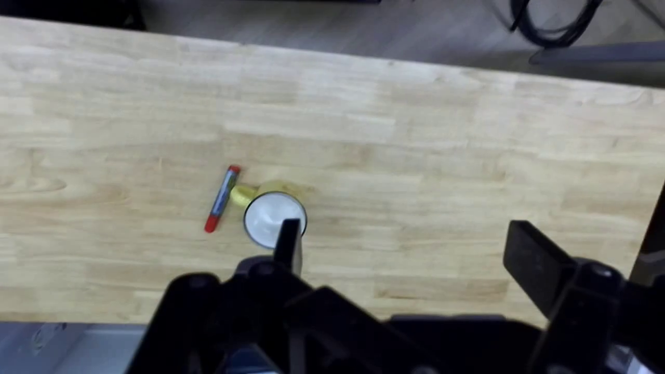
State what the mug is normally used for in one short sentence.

It is used for holding drinks.

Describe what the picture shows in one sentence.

A robot's black gripper is above a light wooden table that holds a yellow mug with a white inside and a red-ended marker.

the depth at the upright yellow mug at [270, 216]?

0.585 metres

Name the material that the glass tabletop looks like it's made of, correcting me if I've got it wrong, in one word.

Wood

